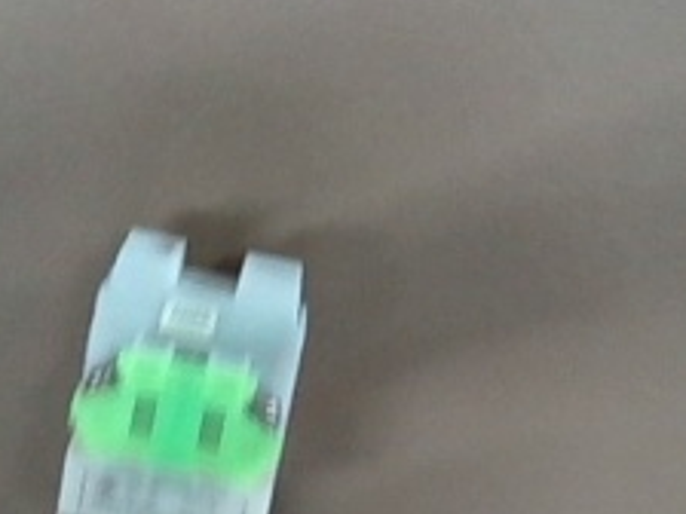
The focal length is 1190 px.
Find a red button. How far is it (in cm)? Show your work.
Pixel: (173, 426)
Edge pixels: (68, 441), (278, 485)
Size in pixels = √((278 - 68)² + (485 - 441)²) = 215 px
True size ≈ 3.8 cm
Depth = focal length × true size / size in pixels = 1190 × 3.8 / 215 = 21.0 cm
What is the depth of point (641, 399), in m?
0.226
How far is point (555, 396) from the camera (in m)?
0.227
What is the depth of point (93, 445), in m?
0.207
